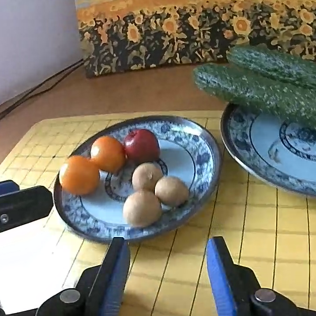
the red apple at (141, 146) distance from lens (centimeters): 22.9
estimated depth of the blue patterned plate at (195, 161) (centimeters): 23.2
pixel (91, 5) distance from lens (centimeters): 41.0
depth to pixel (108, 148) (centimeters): 23.2
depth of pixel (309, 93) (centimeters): 19.7
